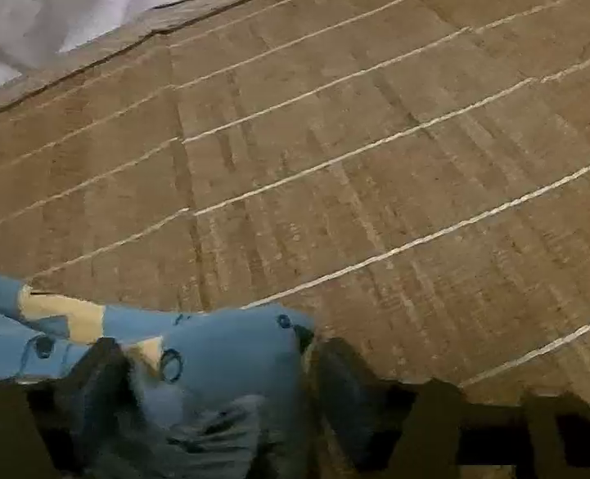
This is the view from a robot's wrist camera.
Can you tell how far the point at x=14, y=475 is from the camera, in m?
0.063 m

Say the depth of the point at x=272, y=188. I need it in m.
0.243 m

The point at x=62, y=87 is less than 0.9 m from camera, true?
Yes

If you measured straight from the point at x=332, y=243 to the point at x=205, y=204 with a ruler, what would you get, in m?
0.065 m

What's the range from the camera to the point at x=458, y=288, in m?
0.179 m

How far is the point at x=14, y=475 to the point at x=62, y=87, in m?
0.385 m

